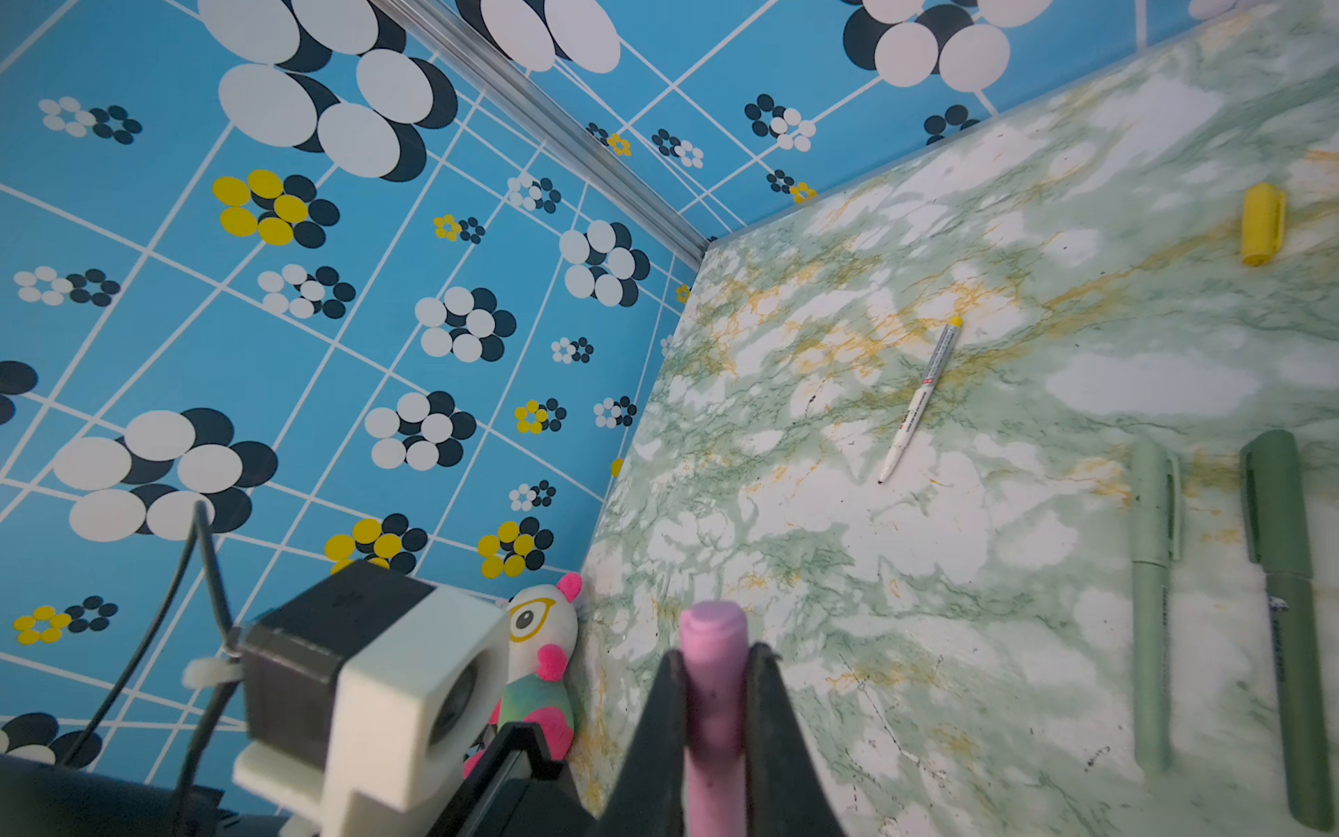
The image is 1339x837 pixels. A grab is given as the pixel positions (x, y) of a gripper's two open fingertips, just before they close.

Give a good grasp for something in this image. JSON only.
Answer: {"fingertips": [[1107, 583], [1206, 605]]}

